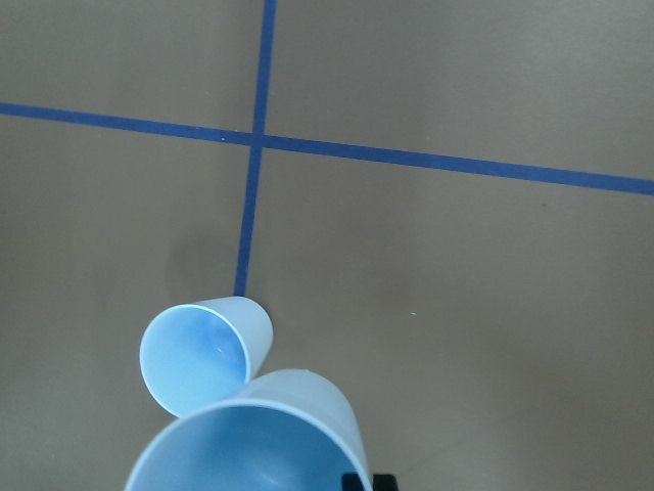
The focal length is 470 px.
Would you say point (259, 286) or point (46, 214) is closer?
point (259, 286)

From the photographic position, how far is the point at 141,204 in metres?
0.398

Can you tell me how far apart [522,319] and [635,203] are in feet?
0.359

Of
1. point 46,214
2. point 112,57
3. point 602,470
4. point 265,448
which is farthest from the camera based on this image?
point 46,214

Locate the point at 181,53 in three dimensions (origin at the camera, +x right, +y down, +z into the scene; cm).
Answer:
(-11.8, -15.3, 38.0)

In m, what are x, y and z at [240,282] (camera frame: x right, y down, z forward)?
(-0.071, 0.032, 0.386)

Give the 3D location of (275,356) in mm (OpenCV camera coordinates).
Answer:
(-42, 92, 385)

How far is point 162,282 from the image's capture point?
1.314 ft

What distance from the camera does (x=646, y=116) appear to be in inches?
12.39

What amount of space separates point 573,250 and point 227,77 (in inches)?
11.42

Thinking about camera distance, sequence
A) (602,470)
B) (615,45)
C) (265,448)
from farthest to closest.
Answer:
(602,470), (615,45), (265,448)

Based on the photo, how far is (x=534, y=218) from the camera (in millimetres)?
335

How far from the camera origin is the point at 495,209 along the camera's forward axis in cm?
34.0

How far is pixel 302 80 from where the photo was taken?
36.1 cm

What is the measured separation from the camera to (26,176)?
0.420 m

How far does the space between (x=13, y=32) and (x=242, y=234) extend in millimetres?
275

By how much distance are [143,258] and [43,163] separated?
0.126m

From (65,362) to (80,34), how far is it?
288mm

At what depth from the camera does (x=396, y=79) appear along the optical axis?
1.137 ft

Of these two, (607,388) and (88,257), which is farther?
(88,257)

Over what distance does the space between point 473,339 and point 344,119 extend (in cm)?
19.1

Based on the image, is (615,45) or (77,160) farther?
(77,160)

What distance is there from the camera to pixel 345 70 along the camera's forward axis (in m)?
0.354
